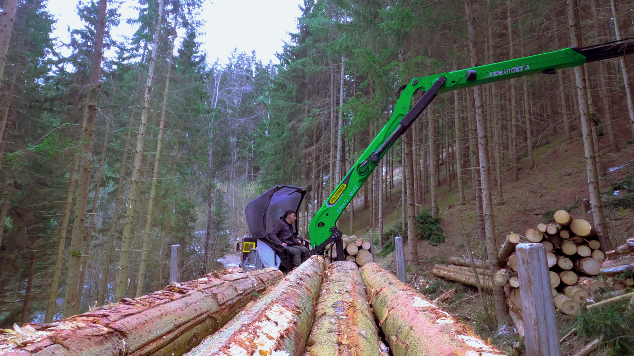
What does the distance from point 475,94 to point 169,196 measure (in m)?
12.3

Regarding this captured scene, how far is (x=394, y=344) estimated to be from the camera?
2675 mm

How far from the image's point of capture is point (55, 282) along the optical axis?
10794 millimetres

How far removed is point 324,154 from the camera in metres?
21.2

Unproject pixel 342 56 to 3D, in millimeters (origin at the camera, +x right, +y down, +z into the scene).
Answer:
(1214, -5766, 16823)

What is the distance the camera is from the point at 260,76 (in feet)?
123

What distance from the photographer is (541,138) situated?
17.6 meters

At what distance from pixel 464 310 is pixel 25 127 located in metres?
14.0

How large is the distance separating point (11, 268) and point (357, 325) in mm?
14903

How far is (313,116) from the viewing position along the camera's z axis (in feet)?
61.7

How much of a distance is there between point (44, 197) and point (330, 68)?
44.4 ft

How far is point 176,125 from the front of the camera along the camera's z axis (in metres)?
14.6

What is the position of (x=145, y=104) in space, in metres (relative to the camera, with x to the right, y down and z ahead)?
(-4.98, -2.14, 10.38)

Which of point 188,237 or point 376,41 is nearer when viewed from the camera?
point 376,41

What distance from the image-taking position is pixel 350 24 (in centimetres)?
1262

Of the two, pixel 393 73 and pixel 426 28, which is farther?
pixel 393 73

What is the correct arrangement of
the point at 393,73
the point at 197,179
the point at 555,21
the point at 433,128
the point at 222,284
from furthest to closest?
the point at 197,179 → the point at 433,128 → the point at 393,73 → the point at 555,21 → the point at 222,284

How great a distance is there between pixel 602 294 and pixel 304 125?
1442cm

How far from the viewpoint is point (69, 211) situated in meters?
11.7

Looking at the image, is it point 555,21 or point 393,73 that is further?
point 393,73

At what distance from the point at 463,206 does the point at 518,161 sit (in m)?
4.93

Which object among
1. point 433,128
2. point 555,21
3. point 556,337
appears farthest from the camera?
point 433,128

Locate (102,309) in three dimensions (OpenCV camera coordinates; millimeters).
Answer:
(-1423, 874, 2375)
